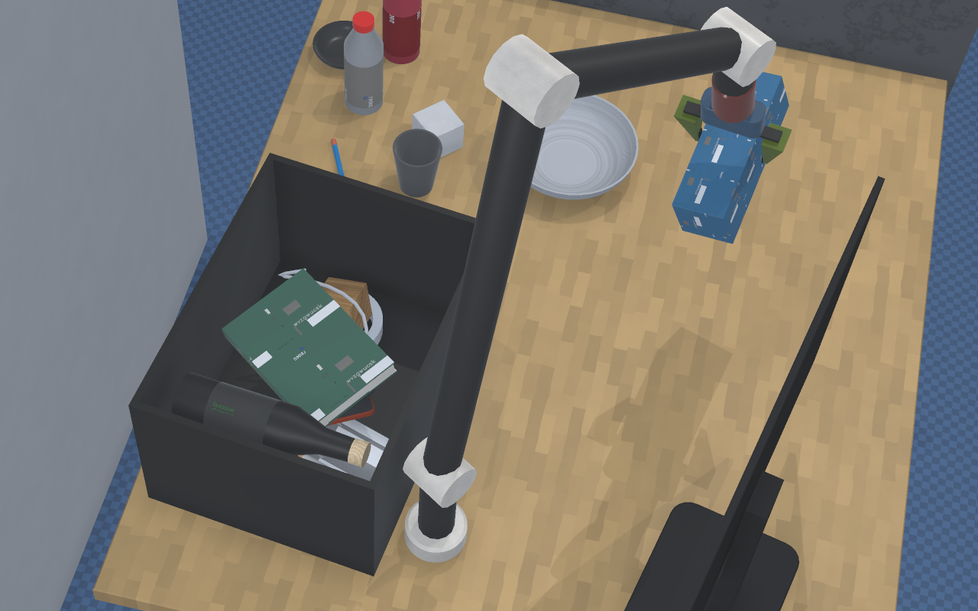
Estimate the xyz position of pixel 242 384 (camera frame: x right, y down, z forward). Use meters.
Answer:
(-0.319, 0.102, 2.266)

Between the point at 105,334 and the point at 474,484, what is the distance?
958mm

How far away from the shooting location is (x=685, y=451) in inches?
88.58

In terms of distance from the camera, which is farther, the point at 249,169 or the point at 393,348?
the point at 249,169

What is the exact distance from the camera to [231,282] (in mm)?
2191

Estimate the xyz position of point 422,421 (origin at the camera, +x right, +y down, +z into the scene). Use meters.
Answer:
(-0.080, 0.140, 2.116)

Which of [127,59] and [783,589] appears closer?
[783,589]

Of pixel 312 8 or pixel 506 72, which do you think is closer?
pixel 506 72

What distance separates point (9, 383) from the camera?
250.3cm

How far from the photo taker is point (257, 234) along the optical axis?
2.238 m

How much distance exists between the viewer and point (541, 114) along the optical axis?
5.065ft

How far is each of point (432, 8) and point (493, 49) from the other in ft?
0.400

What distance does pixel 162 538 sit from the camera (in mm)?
2138

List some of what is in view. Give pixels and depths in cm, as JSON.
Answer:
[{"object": "bowl", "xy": [585, 150], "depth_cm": 251.9}, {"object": "cup", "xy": [416, 160], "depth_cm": 246.6}]

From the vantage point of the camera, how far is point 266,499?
2.059m

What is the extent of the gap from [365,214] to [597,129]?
1.502ft

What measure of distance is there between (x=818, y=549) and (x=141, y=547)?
0.835 m

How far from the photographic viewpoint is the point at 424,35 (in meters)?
2.634
